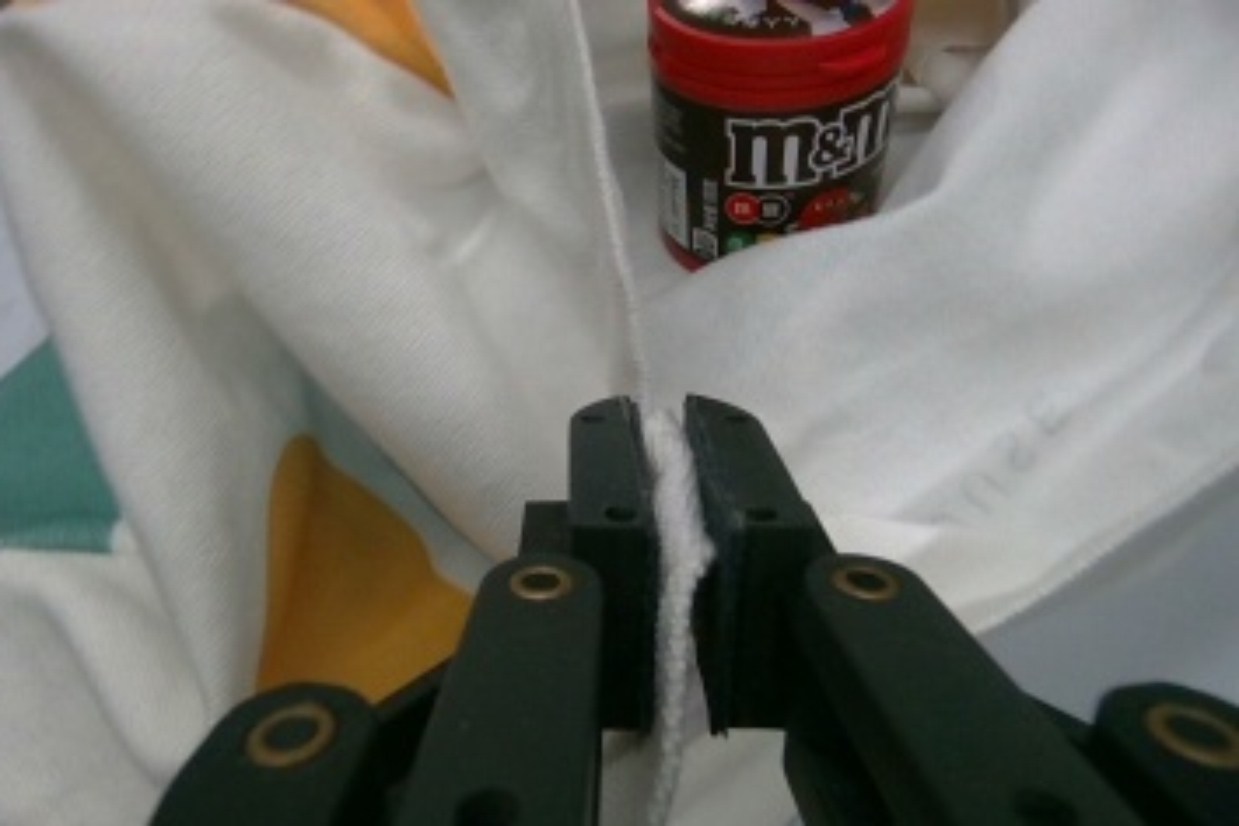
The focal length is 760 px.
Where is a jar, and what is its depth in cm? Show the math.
Pixel: (775, 120)
Opposite edges: (656, 134), (890, 134)
Apparent span = 890 - 656 = 234 px
True span ~ 5.9 cm
Depth = focal length * true span / apparent span = 760 * 5.9 / 234 = 19.2 cm
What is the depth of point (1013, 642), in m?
0.145
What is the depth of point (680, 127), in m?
0.191
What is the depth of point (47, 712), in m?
0.155
